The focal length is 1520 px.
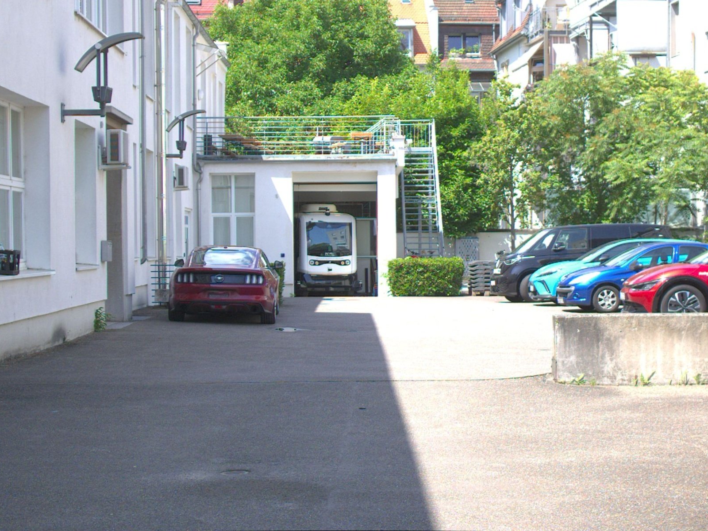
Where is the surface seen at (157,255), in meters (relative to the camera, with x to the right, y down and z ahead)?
(-4.19, -0.20, 32.30)

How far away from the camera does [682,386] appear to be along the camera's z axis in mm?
14307

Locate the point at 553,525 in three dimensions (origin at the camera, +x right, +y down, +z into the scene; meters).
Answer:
(0.99, 1.29, 7.56)

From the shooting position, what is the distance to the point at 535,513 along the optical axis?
788cm

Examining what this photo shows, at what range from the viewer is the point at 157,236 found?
1271 inches

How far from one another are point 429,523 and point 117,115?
1736 centimetres

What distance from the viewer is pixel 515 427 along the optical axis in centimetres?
1165

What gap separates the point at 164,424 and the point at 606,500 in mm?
4843

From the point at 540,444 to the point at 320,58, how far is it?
208ft

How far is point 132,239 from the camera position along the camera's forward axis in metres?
26.5

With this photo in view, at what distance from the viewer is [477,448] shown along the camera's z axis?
10.7 meters

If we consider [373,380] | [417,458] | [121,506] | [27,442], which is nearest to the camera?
[121,506]

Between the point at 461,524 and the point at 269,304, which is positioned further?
the point at 269,304

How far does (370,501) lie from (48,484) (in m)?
2.11

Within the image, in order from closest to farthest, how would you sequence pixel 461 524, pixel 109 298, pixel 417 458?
pixel 461 524 < pixel 417 458 < pixel 109 298

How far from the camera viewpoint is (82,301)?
21.2 metres

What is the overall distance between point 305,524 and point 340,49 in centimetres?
6572

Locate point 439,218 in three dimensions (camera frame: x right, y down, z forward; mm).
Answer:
(2728, -1486, 48612)

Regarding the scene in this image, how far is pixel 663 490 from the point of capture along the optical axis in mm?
8735

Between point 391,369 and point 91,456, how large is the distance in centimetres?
659

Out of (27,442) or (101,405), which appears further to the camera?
(101,405)

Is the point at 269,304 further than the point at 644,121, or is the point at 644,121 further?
the point at 644,121

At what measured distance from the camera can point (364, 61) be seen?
245ft
